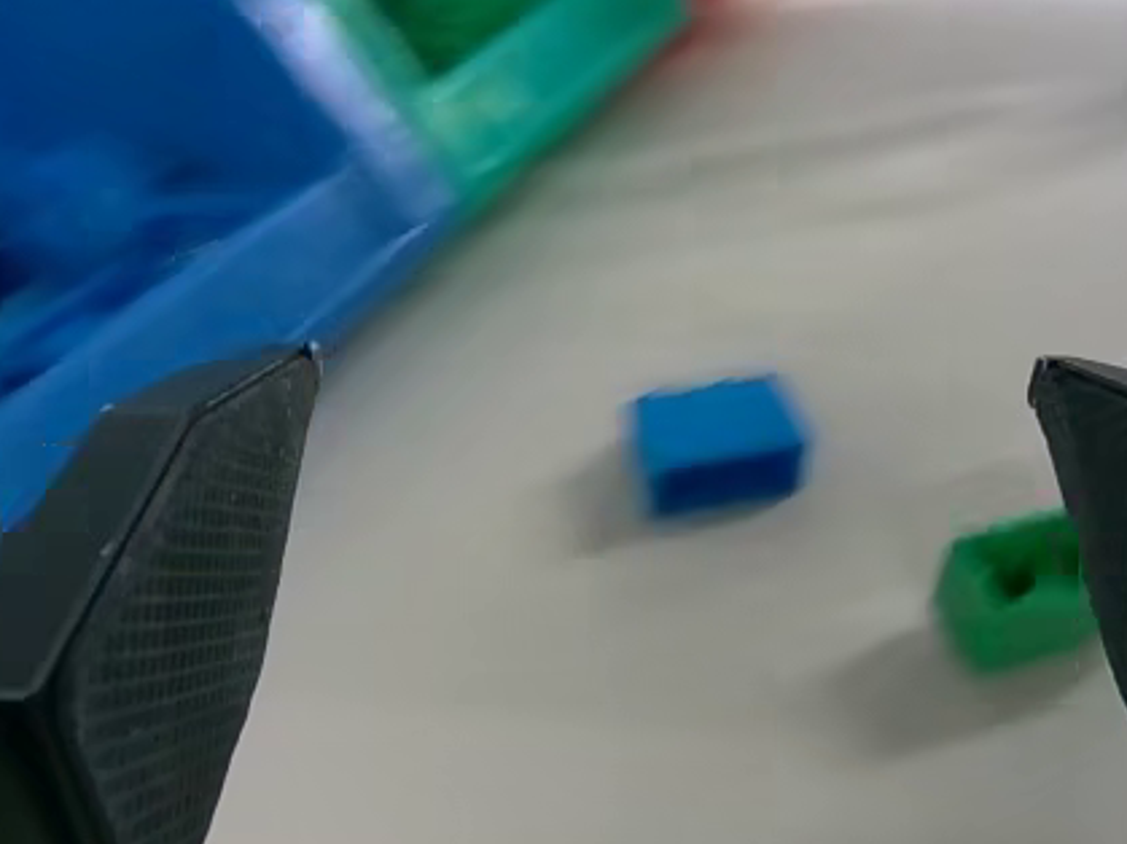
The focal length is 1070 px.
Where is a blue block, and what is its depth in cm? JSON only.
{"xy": [722, 444], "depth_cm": 19.8}
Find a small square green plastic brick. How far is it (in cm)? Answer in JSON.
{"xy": [1009, 600], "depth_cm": 16.5}
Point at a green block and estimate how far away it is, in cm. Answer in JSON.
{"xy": [536, 14], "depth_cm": 27.2}
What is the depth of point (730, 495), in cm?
20.6
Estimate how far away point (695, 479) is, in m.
0.199
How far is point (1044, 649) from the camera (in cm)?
17.5
